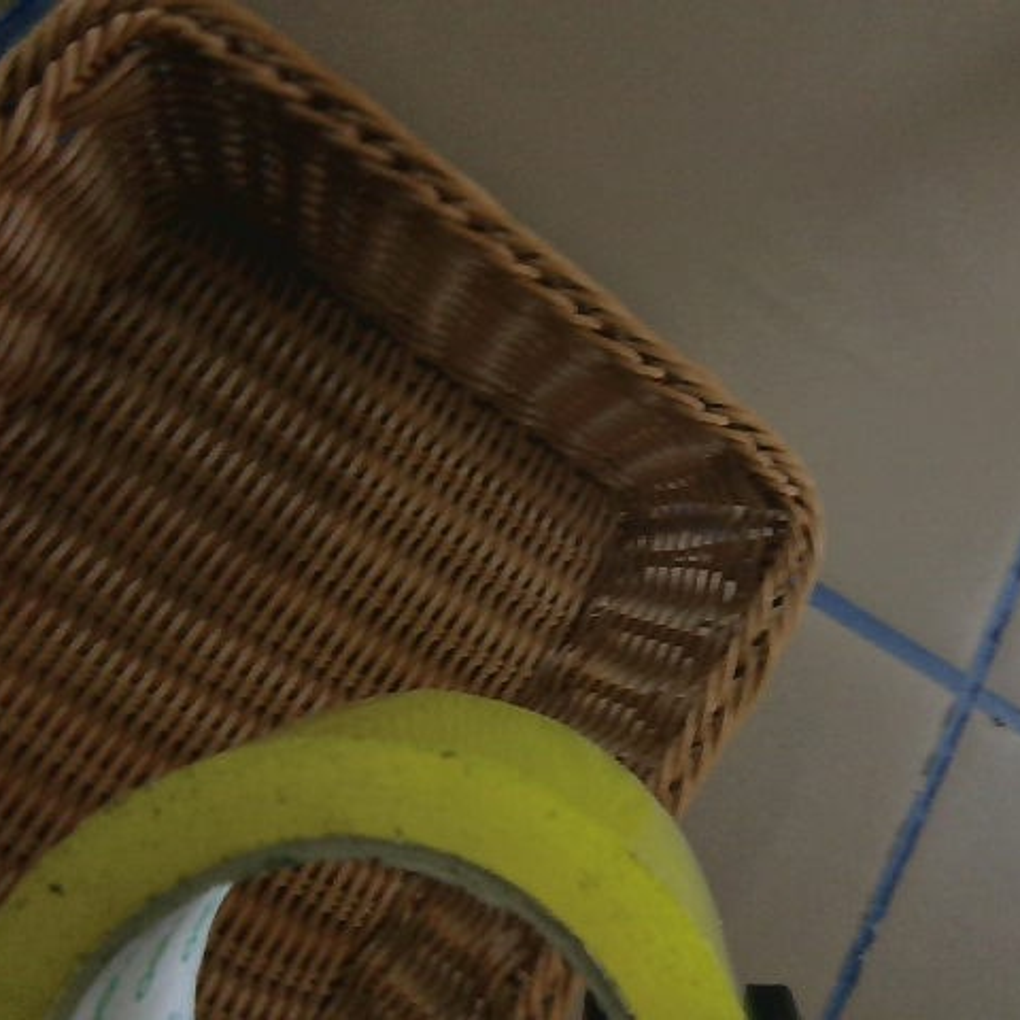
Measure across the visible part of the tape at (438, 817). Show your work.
Real span ≈ 10.0 cm
Edge pixels: (47, 855), (691, 855)
Span in pixels = 691 − 47 = 644 px
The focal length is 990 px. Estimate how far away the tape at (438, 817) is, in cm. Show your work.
Distance = focal length × real span / span in pixels = 990 × 10.0 / 644 = 15.4 cm
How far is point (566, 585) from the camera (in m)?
0.330
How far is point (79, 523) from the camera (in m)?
0.283
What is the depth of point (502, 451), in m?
0.326
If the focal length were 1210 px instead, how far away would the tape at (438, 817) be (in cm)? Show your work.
Distance = focal length × real span / span in pixels = 1210 × 10.0 / 644 = 18.8 cm
